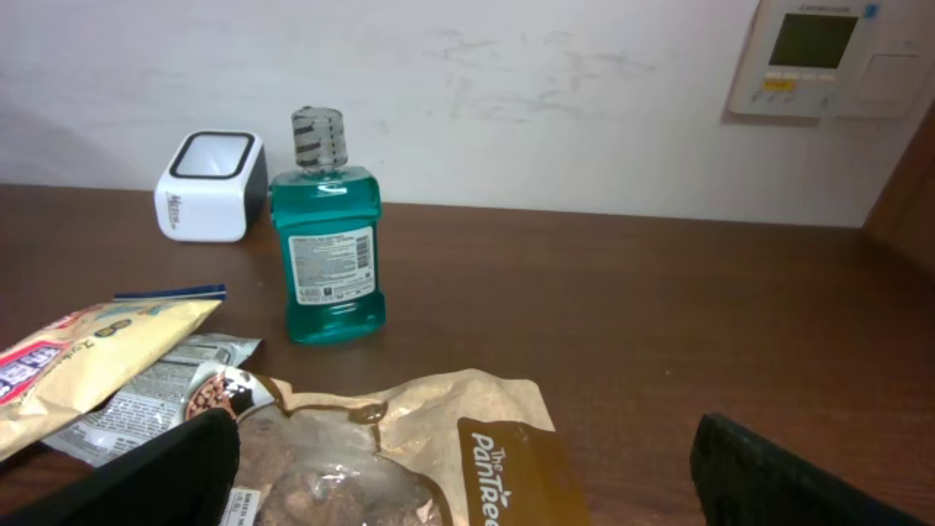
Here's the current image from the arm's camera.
The barcode at (365, 238) is located 264 mm from the end effector's fingertips.
The blue bottle at (326, 195) is located 252 mm from the end effector's fingertips.
The snack packet at (76, 360) is located 281 mm from the end effector's fingertips.
